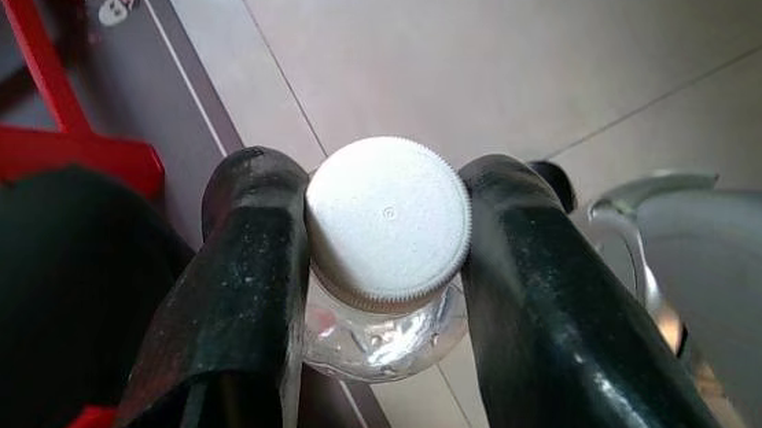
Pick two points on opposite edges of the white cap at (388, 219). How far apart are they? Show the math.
Actual size: about 2.8 cm
Opposite edges: (388, 137), (388, 312)
Apparent size = 312 - 137 = 175 px
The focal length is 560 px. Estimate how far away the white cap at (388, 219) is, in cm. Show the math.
Depth = focal length * actual size / apparent size = 560 * 2.8 / 175 = 9.0 cm
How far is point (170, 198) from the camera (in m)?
0.764
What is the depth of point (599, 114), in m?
0.619
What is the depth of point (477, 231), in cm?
8.4
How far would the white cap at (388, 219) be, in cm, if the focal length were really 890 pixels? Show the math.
Depth = focal length * actual size / apparent size = 890 * 2.8 / 175 = 14.2 cm
